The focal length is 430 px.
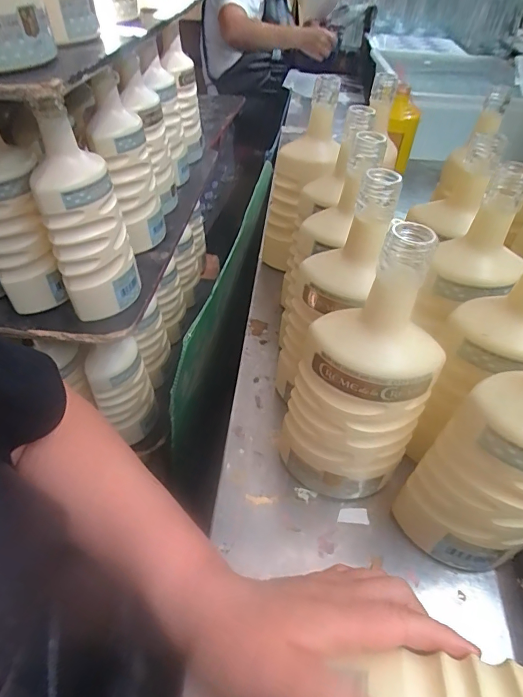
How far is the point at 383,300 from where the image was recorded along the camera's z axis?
277 mm

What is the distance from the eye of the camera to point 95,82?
1.636ft

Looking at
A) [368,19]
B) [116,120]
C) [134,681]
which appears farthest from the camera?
[368,19]

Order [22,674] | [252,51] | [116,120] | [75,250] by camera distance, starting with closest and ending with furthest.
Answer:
[22,674] → [75,250] → [116,120] → [252,51]

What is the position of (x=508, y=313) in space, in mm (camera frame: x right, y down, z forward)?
(187, -27, 325)

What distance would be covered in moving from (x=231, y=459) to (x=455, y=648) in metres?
0.24

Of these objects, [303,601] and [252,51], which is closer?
[303,601]

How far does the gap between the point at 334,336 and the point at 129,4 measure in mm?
473

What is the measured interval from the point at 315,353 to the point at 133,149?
390 millimetres

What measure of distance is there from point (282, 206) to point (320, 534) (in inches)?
15.92

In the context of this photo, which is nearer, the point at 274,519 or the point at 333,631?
the point at 333,631

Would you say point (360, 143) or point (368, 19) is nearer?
point (360, 143)

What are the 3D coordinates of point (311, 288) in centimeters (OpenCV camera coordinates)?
(4.3, -5.2, 36.9)

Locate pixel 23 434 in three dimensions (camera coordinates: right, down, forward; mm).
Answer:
(-161, 59, 291)

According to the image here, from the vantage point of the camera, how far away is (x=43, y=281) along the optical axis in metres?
0.51

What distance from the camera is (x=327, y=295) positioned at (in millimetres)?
361

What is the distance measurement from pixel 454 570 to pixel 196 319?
0.38 m

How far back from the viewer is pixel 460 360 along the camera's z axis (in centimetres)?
34.3

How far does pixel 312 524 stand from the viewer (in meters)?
0.39

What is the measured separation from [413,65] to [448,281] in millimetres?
809

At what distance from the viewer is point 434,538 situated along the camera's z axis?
0.35m

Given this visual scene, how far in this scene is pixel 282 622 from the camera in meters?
0.22

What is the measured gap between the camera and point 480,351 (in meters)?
0.33
